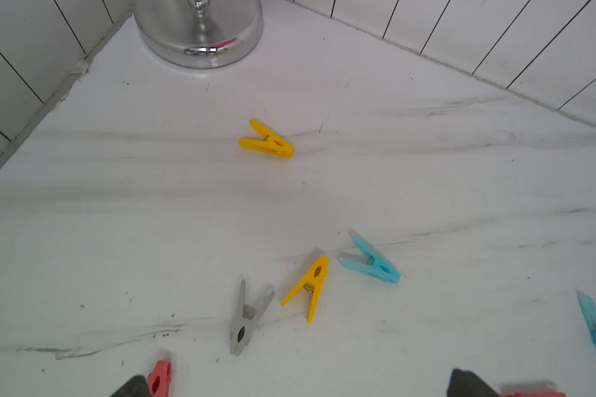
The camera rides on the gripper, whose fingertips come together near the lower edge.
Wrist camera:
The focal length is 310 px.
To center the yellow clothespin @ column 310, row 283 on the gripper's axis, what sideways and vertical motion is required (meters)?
Go 0.017 m to the right and 0.089 m down.
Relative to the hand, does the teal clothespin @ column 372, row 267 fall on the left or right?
I'd say right.
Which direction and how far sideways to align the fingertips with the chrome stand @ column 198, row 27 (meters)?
It comes to 0.106 m to the left.
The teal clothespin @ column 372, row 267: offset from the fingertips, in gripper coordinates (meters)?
The fingertips will meet the teal clothespin @ column 372, row 267 after a gripper-frame move of 0.076 m to the right, 0.084 m down and 0.170 m forward.
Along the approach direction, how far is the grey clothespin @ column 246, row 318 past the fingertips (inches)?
The grey clothespin @ column 246, row 318 is 5.0 in ahead.
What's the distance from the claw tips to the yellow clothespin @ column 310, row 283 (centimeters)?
Around 17.8 cm to the yellow clothespin @ column 310, row 283.
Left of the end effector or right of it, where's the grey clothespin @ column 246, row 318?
From what I can see, left.
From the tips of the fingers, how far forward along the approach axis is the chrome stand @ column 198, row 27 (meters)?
0.343 m more.
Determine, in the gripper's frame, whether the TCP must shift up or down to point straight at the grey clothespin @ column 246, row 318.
In the gripper frame, pointing straight at the grey clothespin @ column 246, row 318 requires the gripper to move down.
